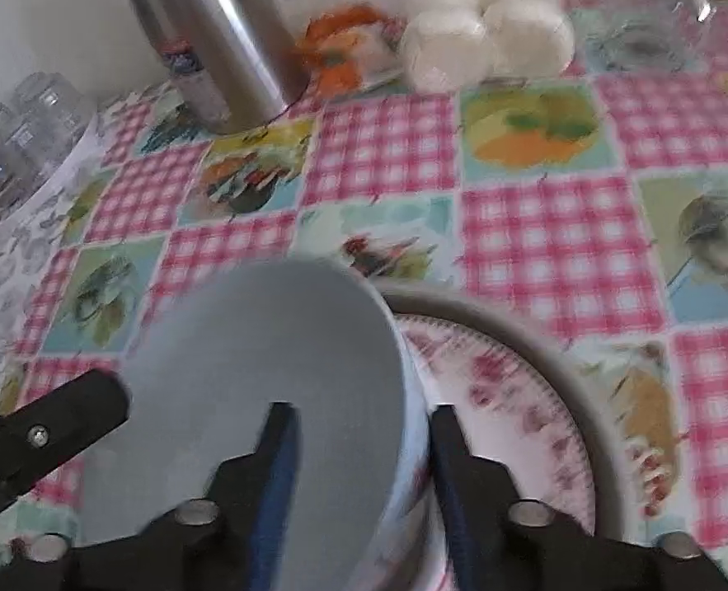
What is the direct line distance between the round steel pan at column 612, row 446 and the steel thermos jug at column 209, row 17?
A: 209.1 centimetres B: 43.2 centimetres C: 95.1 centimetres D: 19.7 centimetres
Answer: B: 43.2 centimetres
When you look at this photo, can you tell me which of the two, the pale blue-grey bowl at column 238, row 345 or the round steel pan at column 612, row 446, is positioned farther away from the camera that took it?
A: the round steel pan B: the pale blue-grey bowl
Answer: A: the round steel pan
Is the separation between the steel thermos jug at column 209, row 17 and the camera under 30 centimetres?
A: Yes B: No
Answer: B: No
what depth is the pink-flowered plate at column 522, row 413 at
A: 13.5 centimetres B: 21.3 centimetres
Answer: B: 21.3 centimetres
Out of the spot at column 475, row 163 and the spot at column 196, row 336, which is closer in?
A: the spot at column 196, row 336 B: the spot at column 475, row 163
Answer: A: the spot at column 196, row 336
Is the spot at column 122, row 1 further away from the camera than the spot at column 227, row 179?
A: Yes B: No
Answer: A: Yes
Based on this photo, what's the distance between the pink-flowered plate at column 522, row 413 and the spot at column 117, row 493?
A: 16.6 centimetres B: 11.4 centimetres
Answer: A: 16.6 centimetres
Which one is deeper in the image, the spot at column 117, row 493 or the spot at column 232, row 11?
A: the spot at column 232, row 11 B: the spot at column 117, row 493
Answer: A: the spot at column 232, row 11
